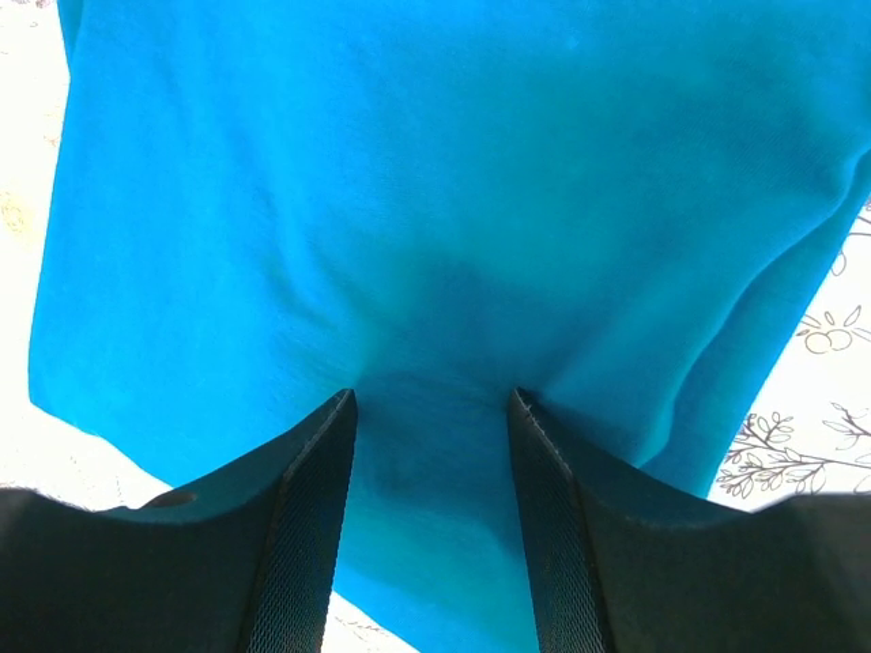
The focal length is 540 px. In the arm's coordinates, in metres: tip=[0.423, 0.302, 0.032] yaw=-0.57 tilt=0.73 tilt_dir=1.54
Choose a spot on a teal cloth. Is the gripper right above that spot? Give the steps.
Teal cloth: pixel (428, 204)
Spot straight below the gripper: (431, 400)
Gap right in the image ≈ -0.001 m
Gap up in the image ≈ 0.053 m
Image right, in the arm's axes = (cos(yaw), sin(yaw)) = (cos(-0.57), sin(-0.57)) = (0.842, -0.540)
Image up, in the arm's axes = (-sin(yaw), cos(yaw)) = (0.540, 0.842)
Move = gap right × image right + gap up × image up = -0.001 × (0.842, -0.540) + 0.053 × (0.540, 0.842) = (0.028, 0.045) m
New position = tip + move = (0.423, 0.302) + (0.028, 0.045) = (0.451, 0.347) m
Distance to move = √(0.028² + 0.045²) = 0.053 m
Lined up (within 0.02 m)? 0.053 ≥ 0.02, so no
